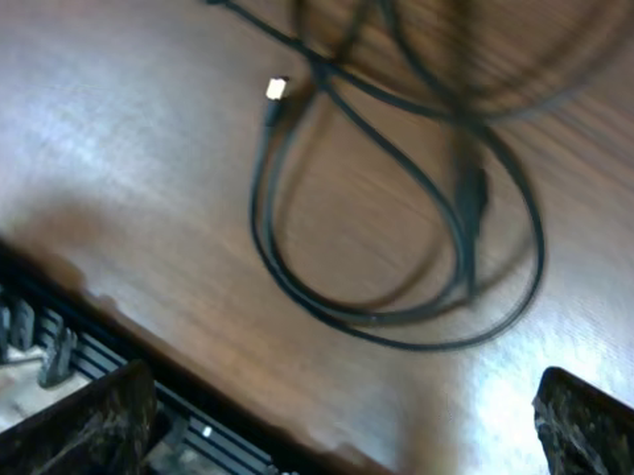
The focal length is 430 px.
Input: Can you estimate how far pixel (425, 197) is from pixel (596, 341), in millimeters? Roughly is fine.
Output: Straight line: 138 millimeters.
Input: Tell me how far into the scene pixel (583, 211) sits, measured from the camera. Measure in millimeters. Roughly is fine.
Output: Estimated at 228 millimeters.
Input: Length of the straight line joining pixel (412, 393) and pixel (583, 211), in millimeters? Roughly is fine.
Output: It comes to 177 millimeters.
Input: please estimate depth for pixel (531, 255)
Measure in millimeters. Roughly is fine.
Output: I'd estimate 247 millimeters.
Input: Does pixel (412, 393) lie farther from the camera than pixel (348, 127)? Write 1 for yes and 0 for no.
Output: 1
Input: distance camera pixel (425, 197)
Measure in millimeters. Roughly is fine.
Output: That's 259 millimeters.
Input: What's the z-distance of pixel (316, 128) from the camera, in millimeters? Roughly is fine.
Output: Roughly 270 millimeters.
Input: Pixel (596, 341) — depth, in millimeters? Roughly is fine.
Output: Around 251 millimeters.
